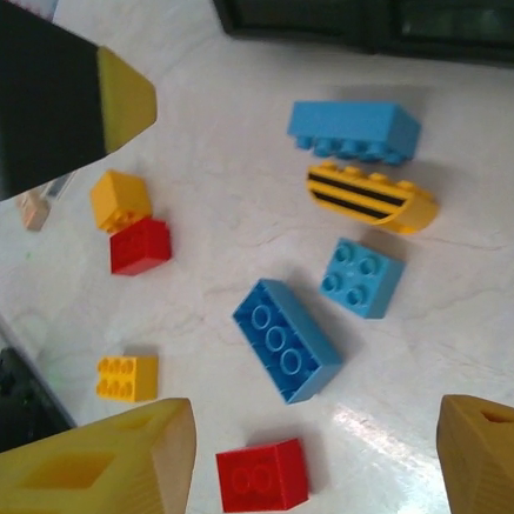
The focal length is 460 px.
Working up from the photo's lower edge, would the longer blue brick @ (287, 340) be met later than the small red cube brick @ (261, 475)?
Yes
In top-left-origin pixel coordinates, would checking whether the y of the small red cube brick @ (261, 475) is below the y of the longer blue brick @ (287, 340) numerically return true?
No
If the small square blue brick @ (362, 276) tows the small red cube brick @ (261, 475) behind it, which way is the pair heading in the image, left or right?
Right
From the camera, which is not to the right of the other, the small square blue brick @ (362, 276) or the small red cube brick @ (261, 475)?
The small red cube brick
